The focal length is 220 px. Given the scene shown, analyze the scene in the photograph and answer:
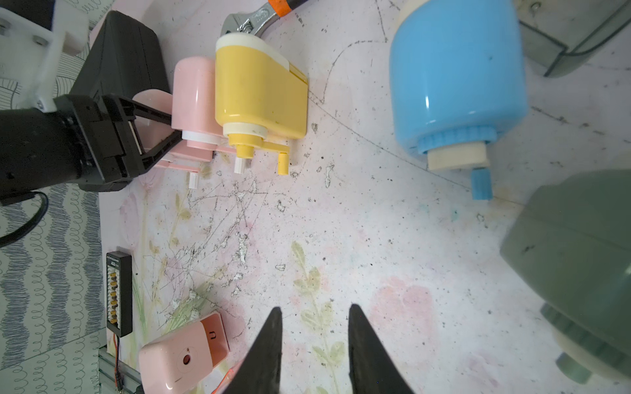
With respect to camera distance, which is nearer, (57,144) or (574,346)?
(574,346)

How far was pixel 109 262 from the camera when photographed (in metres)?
0.441

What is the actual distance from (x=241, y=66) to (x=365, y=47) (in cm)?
11.2

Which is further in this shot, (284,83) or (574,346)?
(284,83)

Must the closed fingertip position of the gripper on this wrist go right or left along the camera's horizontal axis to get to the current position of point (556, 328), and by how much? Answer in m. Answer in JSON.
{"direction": "right", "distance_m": 0.102}

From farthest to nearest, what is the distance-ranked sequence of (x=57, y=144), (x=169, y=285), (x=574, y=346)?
(x=169, y=285)
(x=57, y=144)
(x=574, y=346)

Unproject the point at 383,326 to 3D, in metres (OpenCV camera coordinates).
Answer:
(0.062, 0.108, 0.192)

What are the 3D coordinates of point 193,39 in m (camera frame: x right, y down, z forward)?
(-0.177, -0.213, 0.328)

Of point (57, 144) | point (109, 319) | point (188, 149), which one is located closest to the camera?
point (57, 144)

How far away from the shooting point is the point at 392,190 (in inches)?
7.41

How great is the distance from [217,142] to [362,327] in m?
0.204

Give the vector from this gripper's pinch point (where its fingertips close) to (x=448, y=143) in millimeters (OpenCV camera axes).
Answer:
(64, -72, 9)

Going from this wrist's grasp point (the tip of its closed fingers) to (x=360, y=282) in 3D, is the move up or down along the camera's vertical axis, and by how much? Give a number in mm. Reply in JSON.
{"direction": "down", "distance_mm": 26}

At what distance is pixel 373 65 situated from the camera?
7.70 inches

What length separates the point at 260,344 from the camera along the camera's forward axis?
72mm

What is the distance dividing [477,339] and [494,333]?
0.011 metres

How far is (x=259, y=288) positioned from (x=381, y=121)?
8.60 inches

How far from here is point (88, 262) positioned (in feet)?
1.701

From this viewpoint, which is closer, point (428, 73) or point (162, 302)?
point (428, 73)

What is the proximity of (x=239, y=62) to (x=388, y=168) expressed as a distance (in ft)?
0.464

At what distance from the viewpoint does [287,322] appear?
0.801 feet

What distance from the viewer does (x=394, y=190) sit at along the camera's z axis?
0.614 ft

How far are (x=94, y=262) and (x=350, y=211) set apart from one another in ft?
2.155

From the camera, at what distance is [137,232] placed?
420 mm

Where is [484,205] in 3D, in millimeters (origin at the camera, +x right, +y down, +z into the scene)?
(122, 8, 157)

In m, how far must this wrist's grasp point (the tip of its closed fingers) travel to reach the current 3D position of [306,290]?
0.145

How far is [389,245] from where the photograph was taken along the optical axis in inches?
7.46
